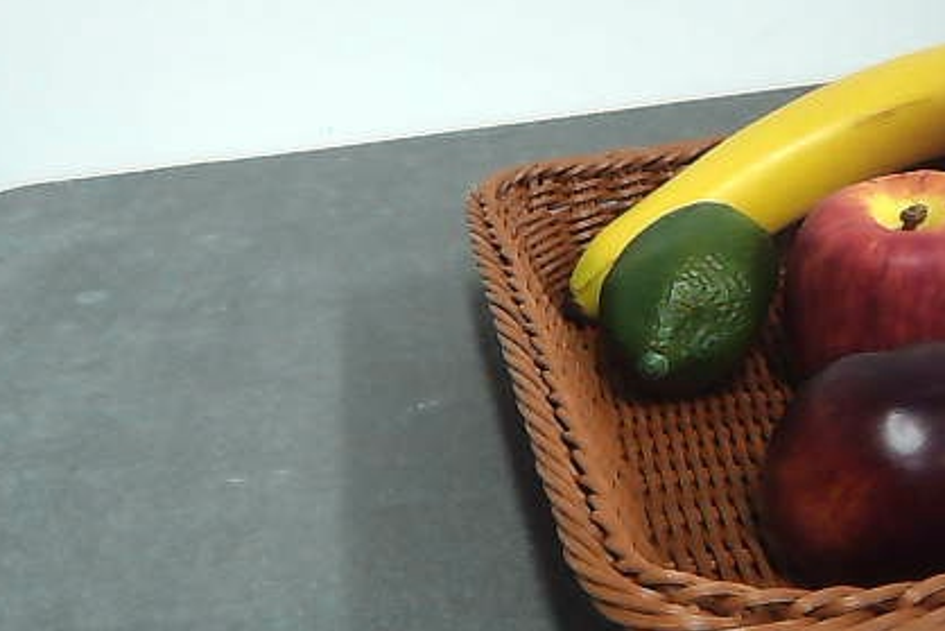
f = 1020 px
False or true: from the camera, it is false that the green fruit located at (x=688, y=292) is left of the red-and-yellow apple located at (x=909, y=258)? false
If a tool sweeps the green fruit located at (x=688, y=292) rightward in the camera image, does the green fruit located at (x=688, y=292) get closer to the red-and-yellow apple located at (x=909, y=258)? yes
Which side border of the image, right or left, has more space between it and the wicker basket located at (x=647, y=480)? left
